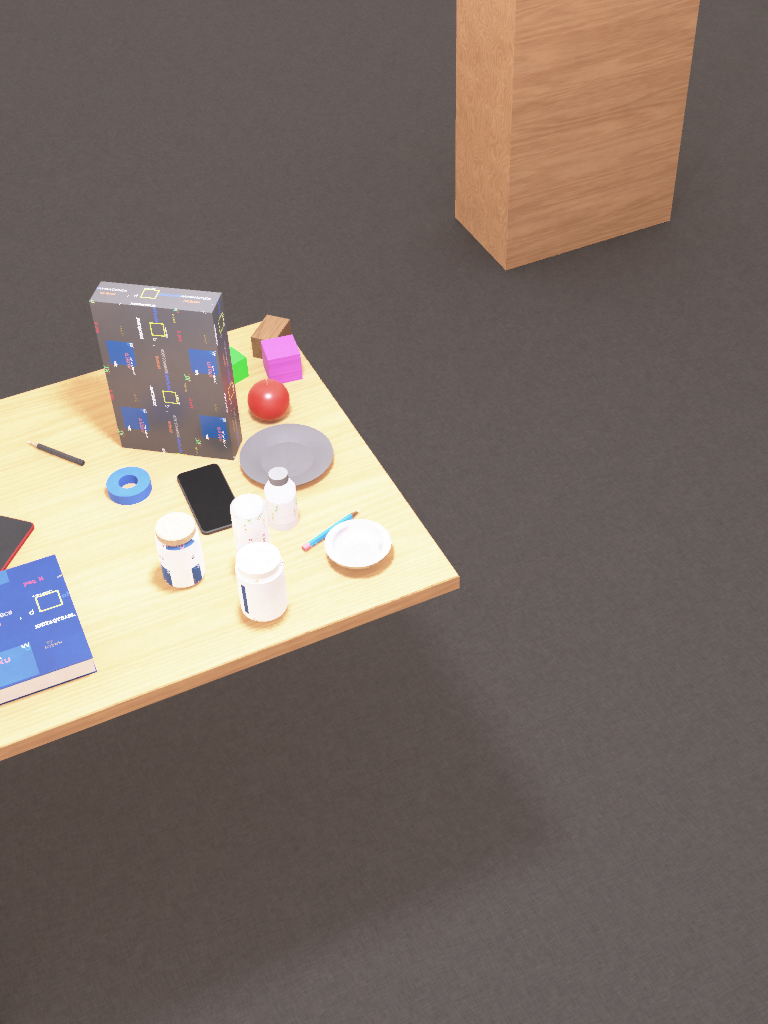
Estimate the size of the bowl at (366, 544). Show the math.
True span ≈ 10.2 cm
Edges: (324, 544), (390, 544)
Apparent span = 390 - 324 = 66 px
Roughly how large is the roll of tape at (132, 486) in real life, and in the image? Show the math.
True span ≈ 7.4 cm
Edges: (106, 486), (151, 486)
Apparent span = 151 - 106 = 45 px
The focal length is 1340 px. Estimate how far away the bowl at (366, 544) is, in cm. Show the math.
Distance = focal length * true span / apparent span = 1340 * 10.2 / 66 = 207.1 cm
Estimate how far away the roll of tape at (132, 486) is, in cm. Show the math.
Distance = focal length * true span / apparent span = 1340 * 7.4 / 45 = 220.4 cm
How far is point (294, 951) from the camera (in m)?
2.393
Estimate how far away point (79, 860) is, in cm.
253.8
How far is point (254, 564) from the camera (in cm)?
192.2
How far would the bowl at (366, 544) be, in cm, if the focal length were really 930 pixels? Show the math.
Distance = focal length * true span / apparent span = 930 * 10.2 / 66 = 143.7 cm
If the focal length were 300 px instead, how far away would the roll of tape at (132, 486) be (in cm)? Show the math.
Distance = focal length * true span / apparent span = 300 * 7.4 / 45 = 49.3 cm
